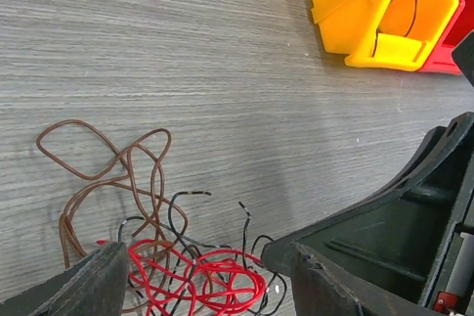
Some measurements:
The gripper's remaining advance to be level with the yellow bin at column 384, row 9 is 222 mm.
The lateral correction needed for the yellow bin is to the right.
